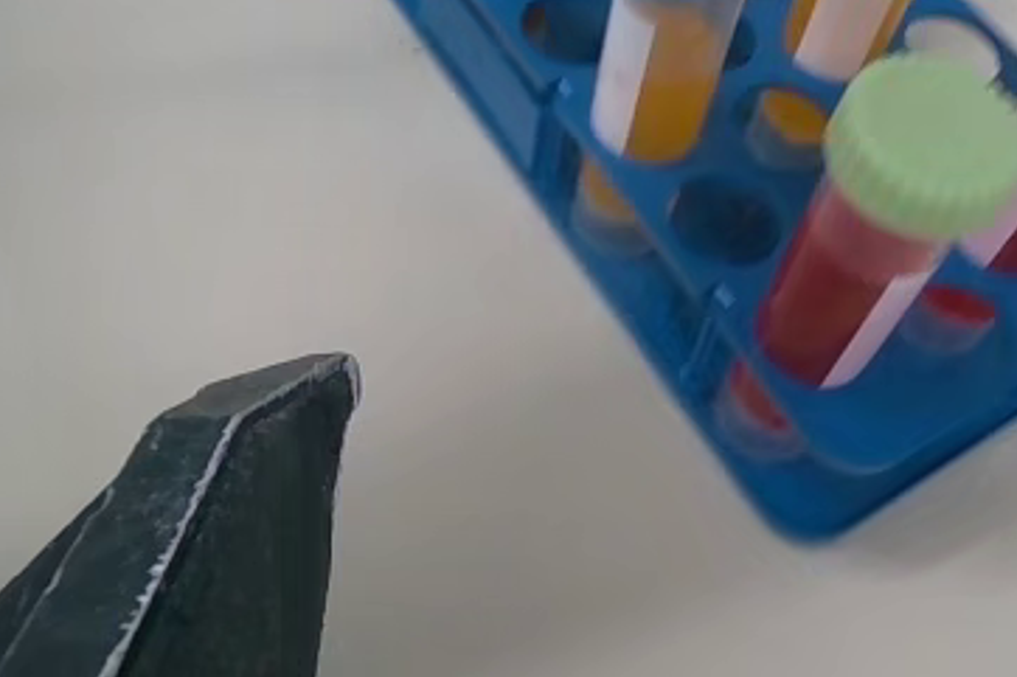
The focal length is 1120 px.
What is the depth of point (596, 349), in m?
0.290
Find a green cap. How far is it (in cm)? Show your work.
Position in the image: (925, 147)
Edges: (838, 104), (1012, 191)
Span in the image = √((1012 - 838)² + (191 - 104)²) = 195 px
Physical span ≈ 3.4 cm
Distance = focal length × physical span / span in the image = 1120 × 3.4 / 195 = 19.5 cm
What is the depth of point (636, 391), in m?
0.285
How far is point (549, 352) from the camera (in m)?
0.287
